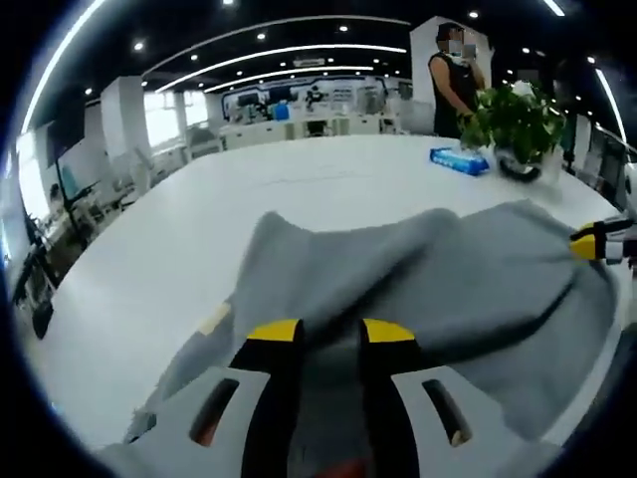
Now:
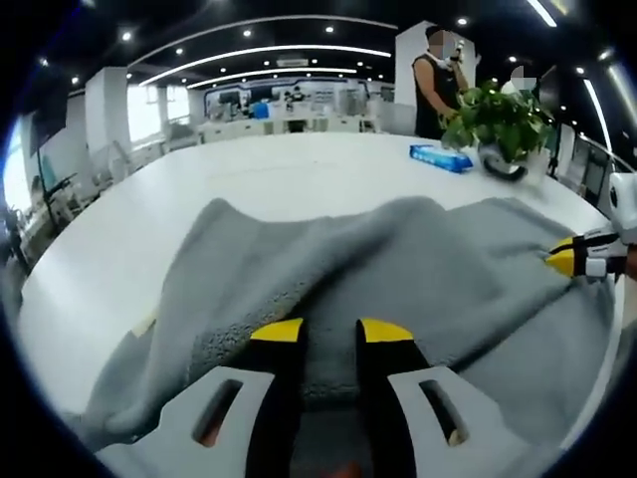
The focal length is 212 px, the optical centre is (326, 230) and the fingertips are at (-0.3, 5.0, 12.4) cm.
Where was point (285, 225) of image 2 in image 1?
[331, 235]
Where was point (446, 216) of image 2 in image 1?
[464, 223]
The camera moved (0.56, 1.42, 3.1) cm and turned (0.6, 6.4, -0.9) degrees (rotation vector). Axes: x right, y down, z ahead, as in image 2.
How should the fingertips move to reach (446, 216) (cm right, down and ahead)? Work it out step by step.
Same point in image 1: (464, 223)
Lens distortion: too large to triangulate
Estimated depth ≈ 18.9 cm
Right of the camera ≈ 12.1 cm
Down from the camera ≈ -1.4 cm
Offset = (right, down, depth) - fingertips = (12.1, -1.4, 18.9) - (-0.3, 5.0, 12.4) = (12.4, -6.4, 6.5) cm
Between the fingers? no
